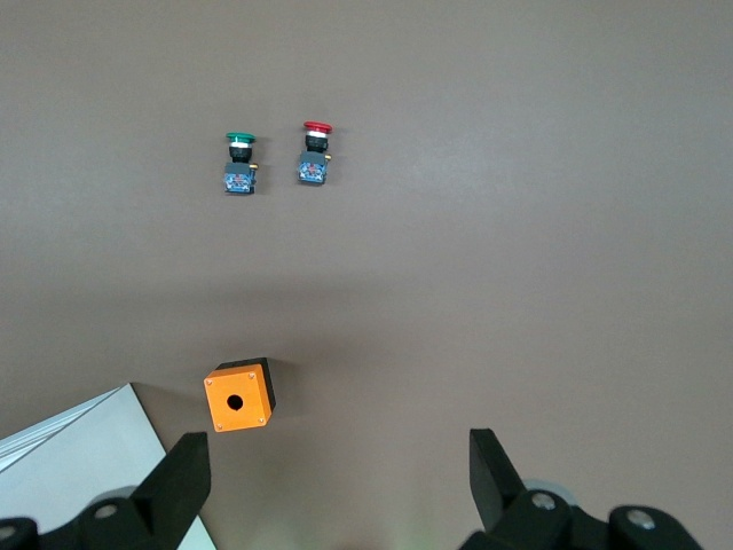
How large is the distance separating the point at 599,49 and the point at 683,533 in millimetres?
650

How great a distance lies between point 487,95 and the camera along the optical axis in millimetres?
594

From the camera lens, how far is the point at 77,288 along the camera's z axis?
64.6 centimetres

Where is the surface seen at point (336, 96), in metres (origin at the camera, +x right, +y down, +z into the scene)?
(-0.045, -0.244, 0.600)

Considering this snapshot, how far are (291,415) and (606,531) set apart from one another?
0.61 meters

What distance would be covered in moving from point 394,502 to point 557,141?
583 millimetres

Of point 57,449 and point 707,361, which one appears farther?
point 707,361

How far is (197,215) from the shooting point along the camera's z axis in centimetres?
62.8

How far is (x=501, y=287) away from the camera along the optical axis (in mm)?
632

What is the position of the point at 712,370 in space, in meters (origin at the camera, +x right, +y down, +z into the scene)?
(0.502, 0.137, 0.641)

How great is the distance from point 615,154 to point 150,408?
2.518 ft

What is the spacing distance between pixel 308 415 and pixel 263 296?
0.19 meters

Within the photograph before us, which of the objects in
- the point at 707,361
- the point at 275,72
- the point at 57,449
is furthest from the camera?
the point at 707,361

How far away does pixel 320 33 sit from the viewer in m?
0.59

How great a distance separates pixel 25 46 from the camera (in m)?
0.60

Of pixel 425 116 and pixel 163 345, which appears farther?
pixel 163 345

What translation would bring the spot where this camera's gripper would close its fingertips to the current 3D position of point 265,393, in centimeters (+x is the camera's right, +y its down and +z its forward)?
(-13.4, 10.3, 45.2)

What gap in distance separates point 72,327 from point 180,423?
0.21 m

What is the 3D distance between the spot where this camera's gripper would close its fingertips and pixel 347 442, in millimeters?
545

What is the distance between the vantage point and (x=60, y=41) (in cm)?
59.6

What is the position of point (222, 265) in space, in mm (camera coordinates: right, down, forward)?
(-211, -17, 637)

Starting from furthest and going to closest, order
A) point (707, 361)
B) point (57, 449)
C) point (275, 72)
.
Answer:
point (707, 361)
point (275, 72)
point (57, 449)

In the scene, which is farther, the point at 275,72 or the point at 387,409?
the point at 387,409

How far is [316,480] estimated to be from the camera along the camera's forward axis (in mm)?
683

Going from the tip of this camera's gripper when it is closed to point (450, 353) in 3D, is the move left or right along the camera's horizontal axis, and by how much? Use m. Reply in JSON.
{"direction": "right", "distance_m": 0.130}

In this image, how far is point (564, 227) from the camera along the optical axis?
2.025ft

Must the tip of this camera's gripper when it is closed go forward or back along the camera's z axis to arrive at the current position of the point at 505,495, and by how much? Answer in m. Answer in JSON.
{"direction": "back", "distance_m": 0.050}
